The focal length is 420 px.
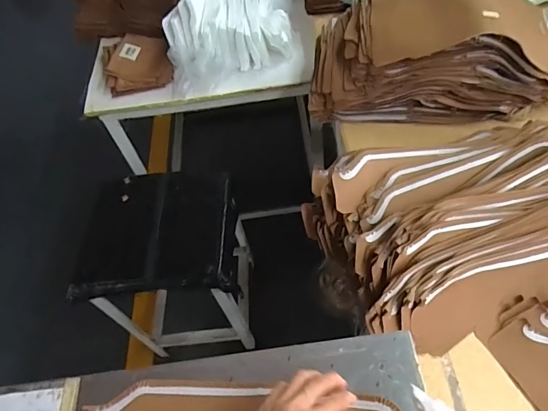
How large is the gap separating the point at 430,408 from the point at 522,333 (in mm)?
303

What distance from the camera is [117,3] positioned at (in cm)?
120.5

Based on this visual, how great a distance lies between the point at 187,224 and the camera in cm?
105.6

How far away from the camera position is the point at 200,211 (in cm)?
108.2

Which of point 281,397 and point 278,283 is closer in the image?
point 281,397

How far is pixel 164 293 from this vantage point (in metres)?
1.408

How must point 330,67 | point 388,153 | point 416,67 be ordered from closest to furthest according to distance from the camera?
point 388,153 → point 416,67 → point 330,67

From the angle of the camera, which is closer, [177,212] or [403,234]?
[403,234]

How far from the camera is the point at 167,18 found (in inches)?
43.39

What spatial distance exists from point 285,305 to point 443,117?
84.1 centimetres

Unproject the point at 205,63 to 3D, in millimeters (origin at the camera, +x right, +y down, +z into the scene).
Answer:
(-173, -361, 1074)

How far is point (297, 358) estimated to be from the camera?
1.677ft

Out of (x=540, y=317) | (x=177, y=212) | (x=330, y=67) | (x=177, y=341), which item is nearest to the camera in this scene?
(x=540, y=317)

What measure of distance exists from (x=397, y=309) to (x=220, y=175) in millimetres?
666

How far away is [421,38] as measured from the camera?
31.29 inches

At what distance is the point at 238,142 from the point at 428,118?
1.349m

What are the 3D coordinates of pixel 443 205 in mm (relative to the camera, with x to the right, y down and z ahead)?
(255, 1, 619)

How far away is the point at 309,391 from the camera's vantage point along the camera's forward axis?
0.421 metres

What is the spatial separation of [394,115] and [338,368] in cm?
57.1

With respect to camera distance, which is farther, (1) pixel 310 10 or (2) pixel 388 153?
(1) pixel 310 10

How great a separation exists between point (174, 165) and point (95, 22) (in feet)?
2.496

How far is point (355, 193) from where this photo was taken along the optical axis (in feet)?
2.227

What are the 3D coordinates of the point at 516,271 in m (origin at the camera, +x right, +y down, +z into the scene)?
(0.395, 0.108, 0.663)
